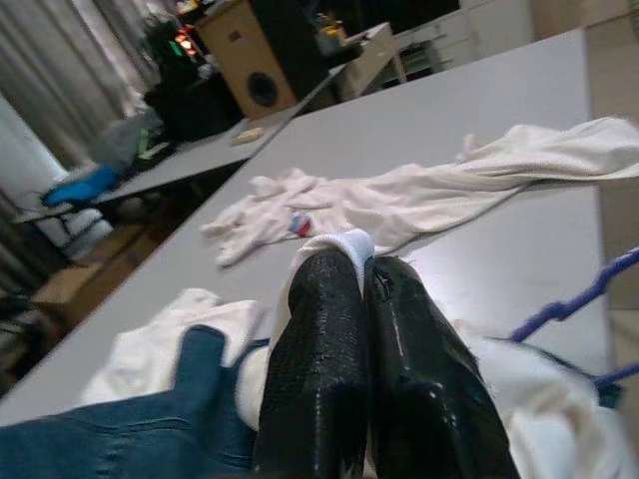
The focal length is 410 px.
Query: depth from camera for point <333, 271>
I need it in inches. Round it. Reply in plain English.
Result: Point <333, 271> sits about 3 in away.
Query: Tell me how far it is between point <305, 202> and point <599, 404>. I need it in inches. Round it. Reply in plain English.
Result: roughly 18 in
Query: the depth at point <437, 182>? I need it in inches. Round it. Reply in plain English.
Result: I'd estimate 19 in.
Query: Given point <525, 242> and point <332, 191>, return the one closer to the camera. Reply in plain English.
Result: Point <525, 242> is closer to the camera.
Query: Need depth of point <305, 202> from the camera. I need it in inches. Round it. Reply in plain English.
Result: Around 25 in.
Query: Based on this photo, what's the distance between point <333, 271> and point <332, 191>? I need it in inches. Round it. Reply in plain English.
Result: It's about 22 in.
